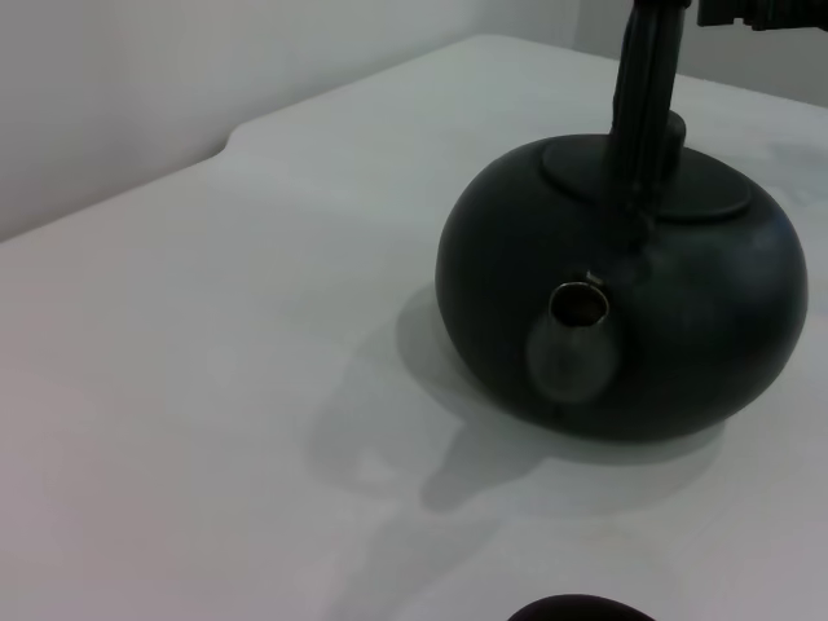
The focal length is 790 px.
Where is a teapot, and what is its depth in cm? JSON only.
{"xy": [647, 312], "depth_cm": 24.0}
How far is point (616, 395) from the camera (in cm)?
25.1
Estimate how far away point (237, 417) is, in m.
0.28
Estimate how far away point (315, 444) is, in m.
0.28
